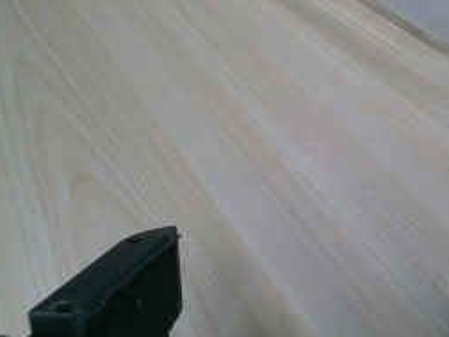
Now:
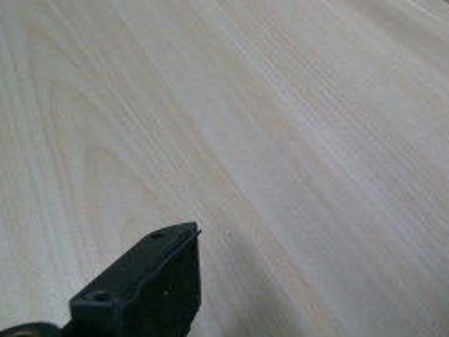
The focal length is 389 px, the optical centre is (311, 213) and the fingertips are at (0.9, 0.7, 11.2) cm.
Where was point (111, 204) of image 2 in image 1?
[96, 232]
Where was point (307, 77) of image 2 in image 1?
[288, 108]
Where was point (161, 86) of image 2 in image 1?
[147, 117]
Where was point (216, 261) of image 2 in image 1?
[200, 286]
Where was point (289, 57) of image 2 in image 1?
[271, 90]
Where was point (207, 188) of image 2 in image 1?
[192, 215]
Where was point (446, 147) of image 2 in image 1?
[420, 174]
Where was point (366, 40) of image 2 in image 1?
[343, 73]
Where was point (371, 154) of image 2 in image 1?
[349, 181]
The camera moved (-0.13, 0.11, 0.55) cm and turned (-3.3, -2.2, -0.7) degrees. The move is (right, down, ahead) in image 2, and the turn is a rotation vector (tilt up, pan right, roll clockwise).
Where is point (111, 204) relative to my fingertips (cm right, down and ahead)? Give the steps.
Match in image 1: (96, 232)
Lens distortion: small
Corrected for the turn = (96, 232) rotated by (3.3, 2.2, 0.7) degrees = (115, 207)
Shift in x = 115 - 111 = 4 px, too small to triangulate
Estimated depth ≈ 13.2 cm
Right of the camera = (x - centre x) · depth / focal length = (111 - 311) · 13.2 / 389 = -6.8 cm
Down from the camera = (y - centre y) · depth / focal length = (204 - 213) · 13.2 / 389 = -0.3 cm
Offset = (right, down, depth) - fingertips = (-6.8, -0.3, 13.2) - (0.9, 0.7, 11.2) = (-7.7, -1.0, 2.0) cm
Between the fingers? no
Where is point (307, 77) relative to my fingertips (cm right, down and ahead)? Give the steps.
Match in image 1: (288, 108)
Lens distortion: small
Corrected for the turn = (288, 108) rotated by (3.3, 2.2, 0.7) degrees = (304, 84)
Shift in y = 84 - 77 = 7 px, too small to triangulate
Estimated depth ≈ 15.3 cm
Right of the camera = (x - centre x) · depth / focal length = (307 - 311) · 15.3 / 389 = -0.2 cm
Down from the camera = (y - centre y) · depth / focal length = (77 - 213) · 15.3 / 389 = -5.3 cm
Offset = (right, down, depth) - fingertips = (-0.2, -5.3, 15.3) - (0.9, 0.7, 11.2) = (-1.1, -6.0, 4.1) cm
Between the fingers? no
